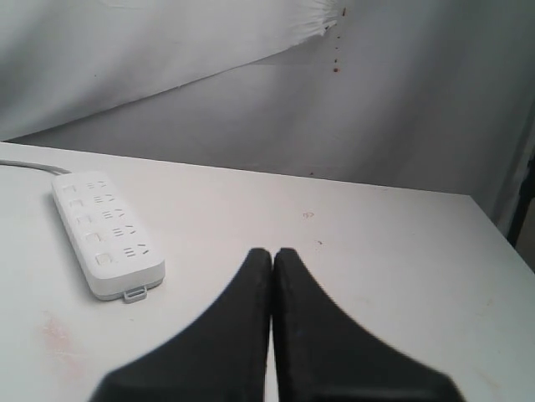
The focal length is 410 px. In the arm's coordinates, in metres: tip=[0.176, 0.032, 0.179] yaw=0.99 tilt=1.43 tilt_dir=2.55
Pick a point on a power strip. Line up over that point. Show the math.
Power strip: at (104, 230)
Going straight down, the gripper lands: below the picture
Gap right in the picture ≈ -0.162 m
Gap up in the picture ≈ 0.286 m
Picture right, in the arm's axes = (cos(yaw), sin(yaw)) = (cos(0.99), sin(0.99)) = (0.549, 0.836)
Picture up, in the arm's axes = (-sin(yaw), cos(yaw)) = (-0.836, 0.549)
Move = gap right * picture right + gap up * picture up = -0.162 * (0.549, 0.836) + 0.286 * (-0.836, 0.549) = (-0.328, 0.022) m
Goal = tip + move = (0.176, 0.032) + (-0.328, 0.022) = (-0.152, 0.054) m
Distance to move = sqrt((-0.328)^2 + 0.022^2) = 0.329 m
Lined up already (within 0.02 m)? 0.329 >= 0.02, so no
